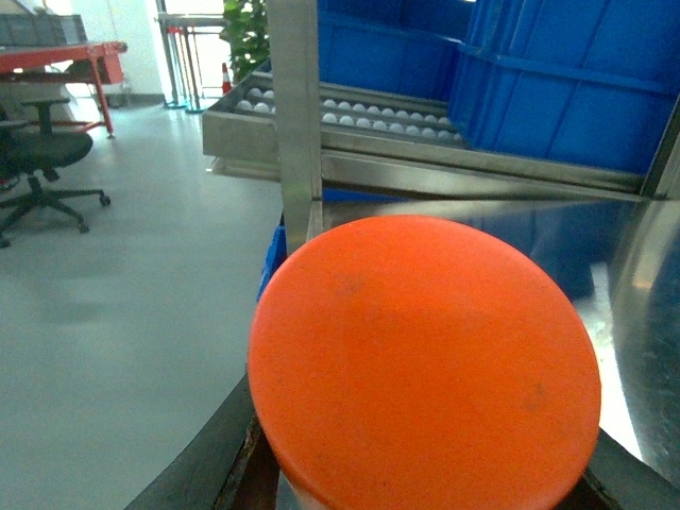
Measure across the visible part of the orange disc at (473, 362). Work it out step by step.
True size: about 5.3 cm
Endpoints: (249, 362), (596, 362)
Apparent size = 596 - 249 = 347 px
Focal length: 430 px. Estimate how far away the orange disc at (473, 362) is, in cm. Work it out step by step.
Distance = focal length * true size / apparent size = 430 * 5.3 / 347 = 6.6 cm
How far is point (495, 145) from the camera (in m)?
0.78
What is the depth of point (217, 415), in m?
0.08
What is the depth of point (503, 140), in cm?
77.3
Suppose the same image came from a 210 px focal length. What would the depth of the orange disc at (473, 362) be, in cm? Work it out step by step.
Distance = focal length * true size / apparent size = 210 * 5.3 / 347 = 3.2 cm
